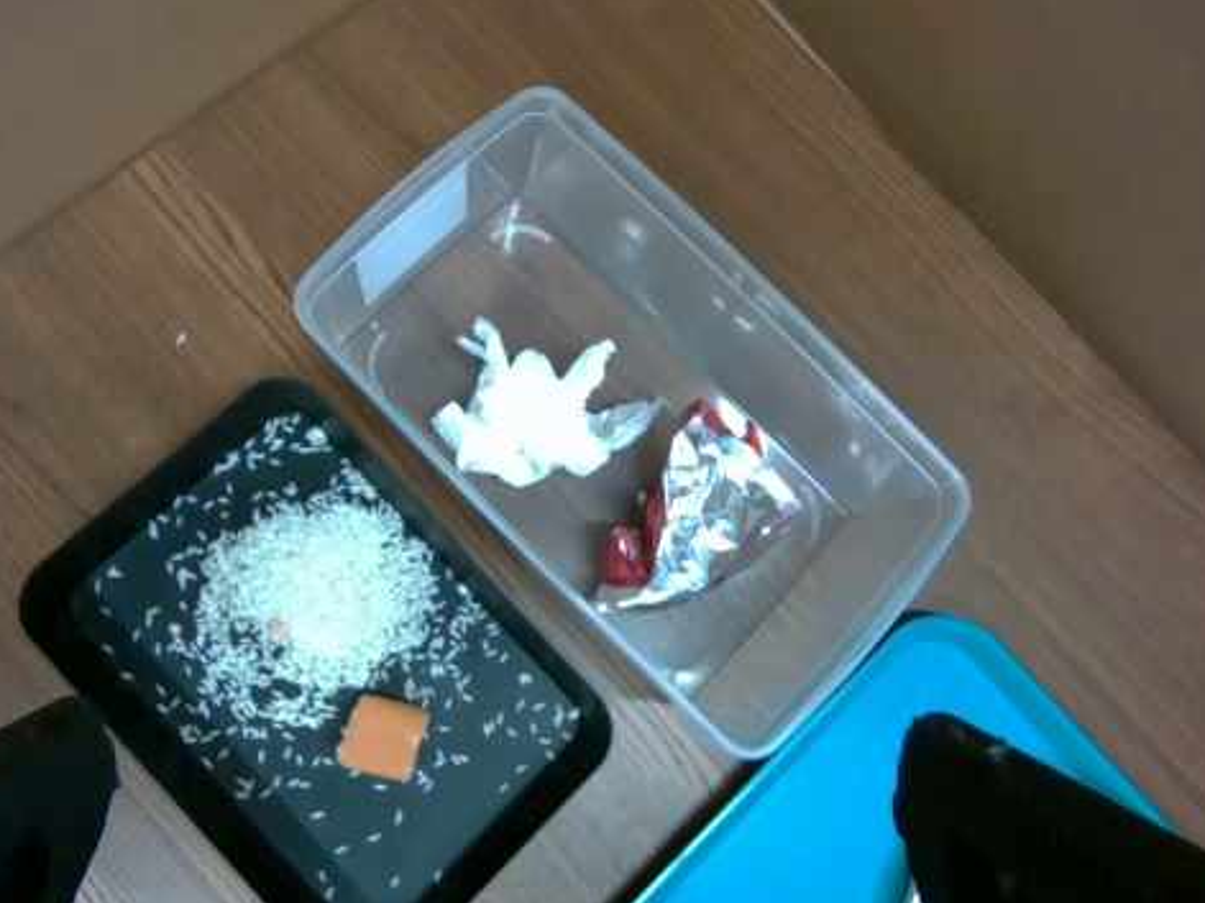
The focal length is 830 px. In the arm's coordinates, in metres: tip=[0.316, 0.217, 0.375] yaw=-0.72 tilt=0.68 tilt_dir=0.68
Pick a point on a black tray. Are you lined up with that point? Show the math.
Black tray: at (448, 822)
Spot straight below the gripper: (410, 648)
Error right in the picture ≈ 0.024 m
Error up in the picture ≈ -0.092 m
Picture right, in the arm's axes = (cos(yaw), sin(yaw)) = (cos(-0.72), sin(-0.72)) = (0.752, -0.659)
Picture up, in the arm's axes = (-sin(yaw), cos(yaw)) = (0.659, 0.752)
Move = error right × picture right + error up × picture up = 0.024 × (0.752, -0.659) + (-0.092) × (0.659, 0.752) = (-0.043, -0.085) m
Target = tip + move = (0.316, 0.217) + (-0.043, -0.085) = (0.273, 0.132) m
Length of the move = √((-0.043)² + (-0.085)²) = 0.095 m
Lined up (within 0.02 m)? 0.095 ≥ 0.02, so no
